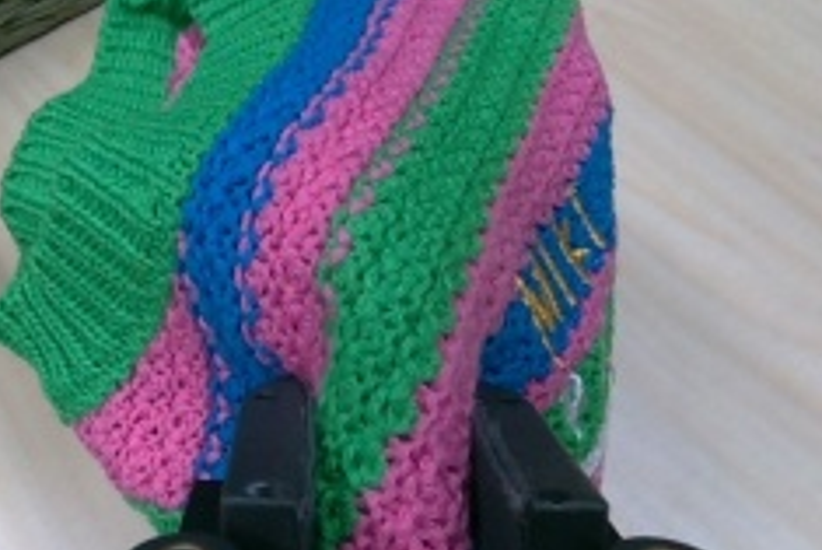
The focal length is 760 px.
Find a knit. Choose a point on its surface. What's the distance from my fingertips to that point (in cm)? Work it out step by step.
Where the fingertips would meet: at (363, 426), depth ≈ 11.2 cm
Knit: at (306, 197), depth ≈ 9.8 cm
Ahead = object depth - fingertip depth = 9.8 - 11.2 = -1.4 cm
Right of the fingertips ≈ -0.8 cm
Down from the fingertips ≈ -3.0 cm
Straight-line distance = √(ahead² + right² + down²) = √((-1.4)² + (-0.8)² + (-3.0)²) = 3.4 cm
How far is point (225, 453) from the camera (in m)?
0.119
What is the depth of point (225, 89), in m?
0.132
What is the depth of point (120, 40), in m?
0.174
